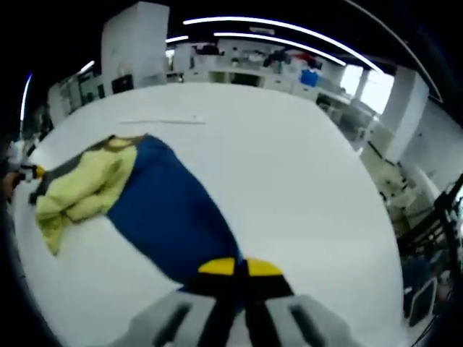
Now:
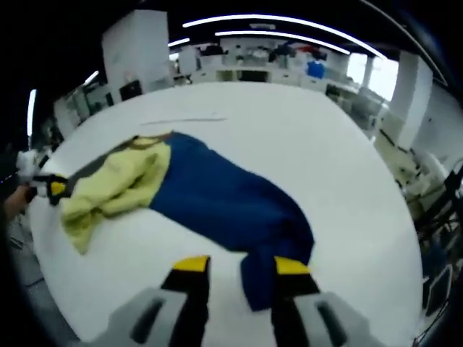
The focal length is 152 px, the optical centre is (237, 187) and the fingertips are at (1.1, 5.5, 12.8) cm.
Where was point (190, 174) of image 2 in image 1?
[152, 184]
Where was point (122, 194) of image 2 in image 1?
[87, 200]
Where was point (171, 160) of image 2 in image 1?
[134, 167]
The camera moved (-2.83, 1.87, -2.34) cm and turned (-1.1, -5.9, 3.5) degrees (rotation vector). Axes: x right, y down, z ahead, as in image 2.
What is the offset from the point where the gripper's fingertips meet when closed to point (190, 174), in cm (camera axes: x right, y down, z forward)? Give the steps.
In image 1: (152, 184)
Lens distortion: too large to triangulate
Estimated depth ~ 23.0 cm
Right of the camera ~ -7.4 cm
Down from the camera ~ -2.1 cm
From the fingertips = (right, down, depth) - fingertips = (-7.4, -2.1, 23.0) - (1.1, 5.5, 12.8) = (-8.5, -7.6, 10.2) cm
Between the fingers? no
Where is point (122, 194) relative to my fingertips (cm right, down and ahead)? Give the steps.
In image 1: (87, 200)
Lens distortion: too large to triangulate
Estimated depth ~ 19.2 cm
Right of the camera ~ -18.4 cm
Down from the camera ~ 1.1 cm
From the fingertips = (right, down, depth) - fingertips = (-18.4, 1.1, 19.2) - (1.1, 5.5, 12.8) = (-19.5, -4.4, 6.4) cm
Between the fingers? no
